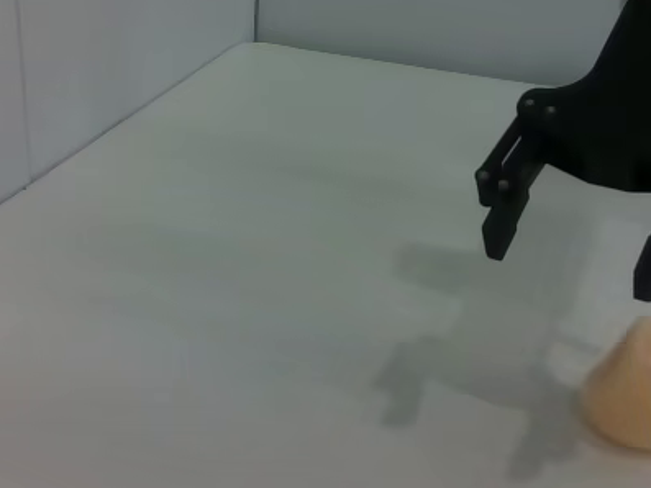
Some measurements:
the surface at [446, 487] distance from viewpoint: 0.43 m
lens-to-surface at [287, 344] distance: 0.52 m
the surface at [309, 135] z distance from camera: 0.78 m
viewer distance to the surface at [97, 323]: 0.52 m
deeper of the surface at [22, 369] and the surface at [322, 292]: the surface at [322, 292]
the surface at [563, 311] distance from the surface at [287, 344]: 0.16 m
